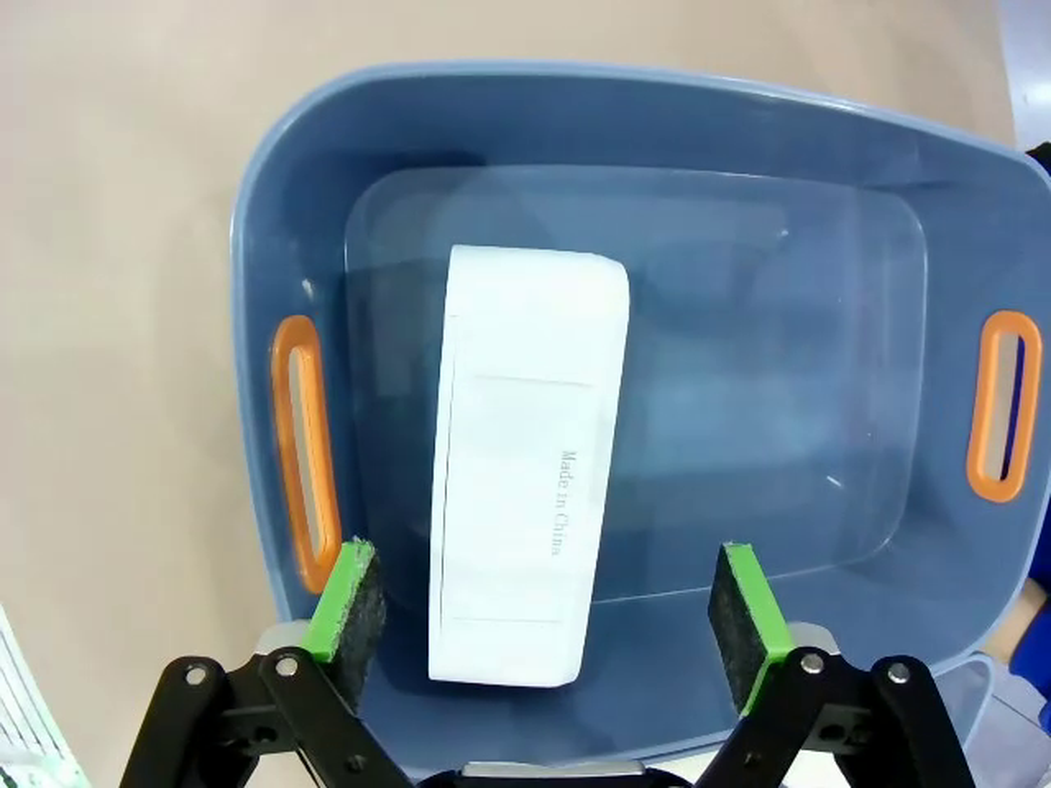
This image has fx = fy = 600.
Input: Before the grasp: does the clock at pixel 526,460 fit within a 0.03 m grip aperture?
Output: No.
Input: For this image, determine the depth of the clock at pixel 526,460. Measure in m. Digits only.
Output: 0.154
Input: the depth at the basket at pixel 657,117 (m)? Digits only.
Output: 0.155
